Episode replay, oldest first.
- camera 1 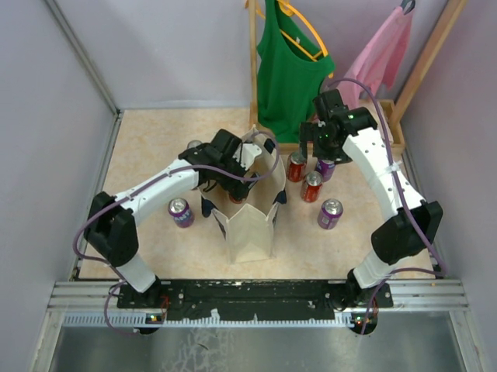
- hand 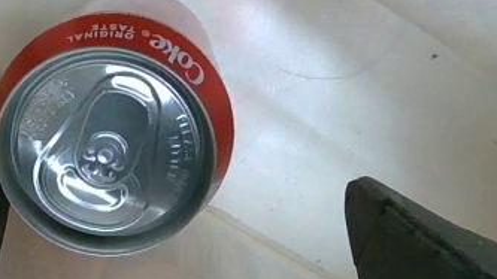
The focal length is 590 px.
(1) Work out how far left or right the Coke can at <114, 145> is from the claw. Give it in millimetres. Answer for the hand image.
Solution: For the fingers to line up with the Coke can at <114, 145>, the hand should shift 14 millimetres left.
